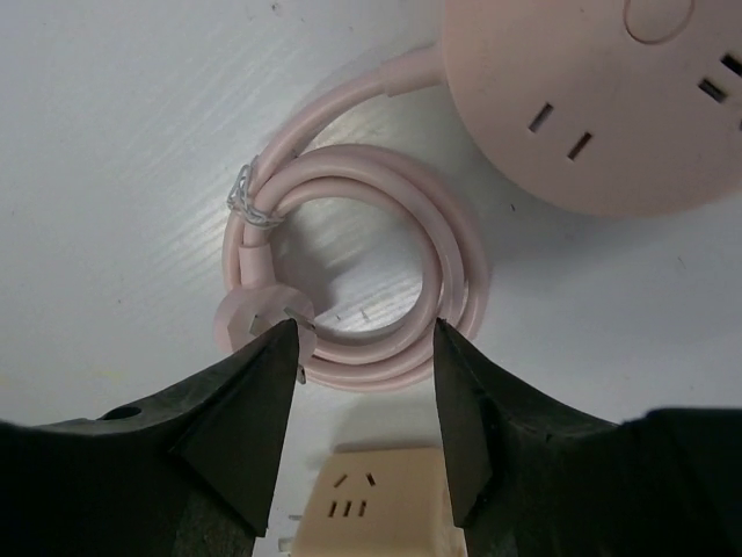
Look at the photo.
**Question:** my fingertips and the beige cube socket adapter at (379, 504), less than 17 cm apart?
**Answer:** yes

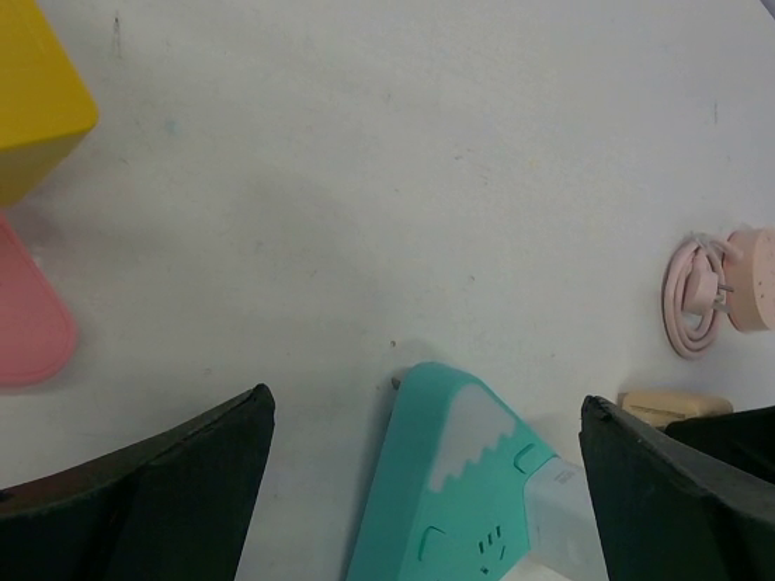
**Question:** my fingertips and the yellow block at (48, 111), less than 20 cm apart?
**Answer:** yes

